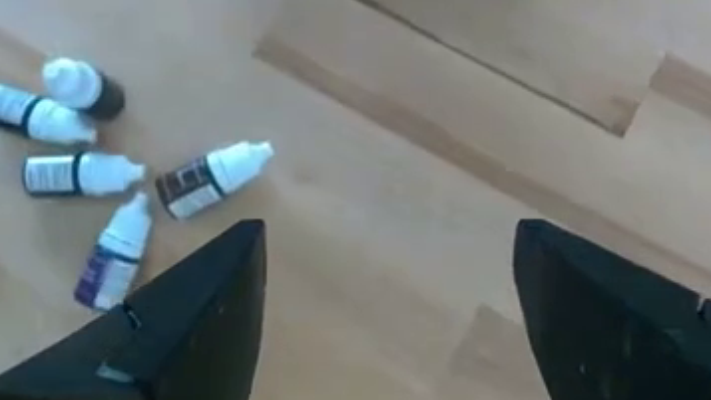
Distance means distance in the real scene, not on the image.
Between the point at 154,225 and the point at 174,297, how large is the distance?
204mm

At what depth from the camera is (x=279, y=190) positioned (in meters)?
0.271

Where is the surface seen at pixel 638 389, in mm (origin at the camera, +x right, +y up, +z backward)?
(31, -21, -74)

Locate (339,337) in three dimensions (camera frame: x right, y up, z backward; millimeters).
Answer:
(-7, -54, -265)

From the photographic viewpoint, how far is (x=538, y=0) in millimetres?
275

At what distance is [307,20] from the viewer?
0.276m

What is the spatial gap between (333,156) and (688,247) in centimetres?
14.8

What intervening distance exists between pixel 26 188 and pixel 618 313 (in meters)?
0.251

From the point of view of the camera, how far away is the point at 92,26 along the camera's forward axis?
278mm

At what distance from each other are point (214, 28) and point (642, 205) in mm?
194

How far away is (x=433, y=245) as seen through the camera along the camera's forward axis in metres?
0.268

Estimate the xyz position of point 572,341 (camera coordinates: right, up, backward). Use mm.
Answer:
(29, -19, -89)

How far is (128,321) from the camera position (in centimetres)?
7.1

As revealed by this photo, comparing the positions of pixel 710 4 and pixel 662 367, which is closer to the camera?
pixel 662 367

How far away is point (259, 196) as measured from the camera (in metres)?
0.271

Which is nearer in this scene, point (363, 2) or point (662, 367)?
point (662, 367)

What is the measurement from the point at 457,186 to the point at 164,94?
0.130m

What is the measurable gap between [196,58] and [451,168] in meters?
0.119

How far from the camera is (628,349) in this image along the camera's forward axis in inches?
2.99

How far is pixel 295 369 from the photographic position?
0.265 m
